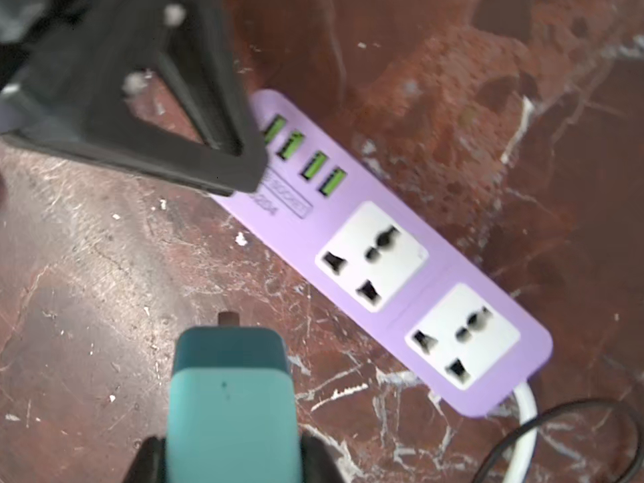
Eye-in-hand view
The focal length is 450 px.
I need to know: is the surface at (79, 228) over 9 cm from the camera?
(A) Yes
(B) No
A
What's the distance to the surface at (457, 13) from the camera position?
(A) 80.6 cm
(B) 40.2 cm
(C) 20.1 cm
C
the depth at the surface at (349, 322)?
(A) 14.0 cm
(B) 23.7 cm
B
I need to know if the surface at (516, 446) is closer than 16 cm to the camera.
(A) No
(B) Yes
A
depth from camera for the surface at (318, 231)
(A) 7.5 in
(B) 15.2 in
A
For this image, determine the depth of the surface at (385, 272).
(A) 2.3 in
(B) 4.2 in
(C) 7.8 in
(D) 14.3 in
C
